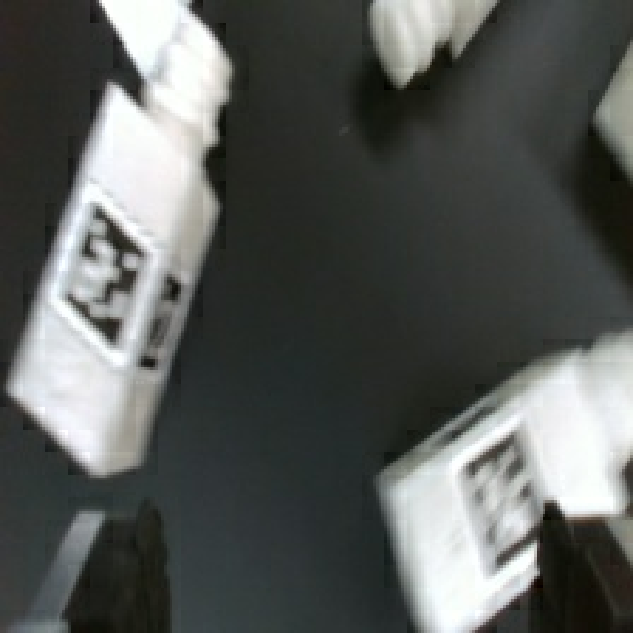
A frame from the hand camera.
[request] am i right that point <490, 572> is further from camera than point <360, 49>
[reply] Nope
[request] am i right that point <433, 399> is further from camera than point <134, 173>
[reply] Yep
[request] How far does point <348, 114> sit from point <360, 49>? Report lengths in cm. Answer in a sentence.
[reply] Between point <360, 49> and point <348, 114>, the distance is 1.6 cm.
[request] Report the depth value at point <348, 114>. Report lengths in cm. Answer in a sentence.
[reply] By my estimate, point <348, 114> is 17.3 cm from the camera.
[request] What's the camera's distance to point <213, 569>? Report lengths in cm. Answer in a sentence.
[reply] The z-distance from the camera to point <213, 569> is 16.2 cm.
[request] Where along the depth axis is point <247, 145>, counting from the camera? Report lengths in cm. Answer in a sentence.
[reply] Measured from the camera, point <247, 145> is 17.3 cm away.
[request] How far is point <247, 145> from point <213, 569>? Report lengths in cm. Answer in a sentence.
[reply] The Euclidean distance from point <247, 145> to point <213, 569> measures 9.0 cm.
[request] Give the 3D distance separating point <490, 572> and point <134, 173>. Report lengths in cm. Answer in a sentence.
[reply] In the real scene, point <490, 572> and point <134, 173> are separated by 12.8 cm, point to point.
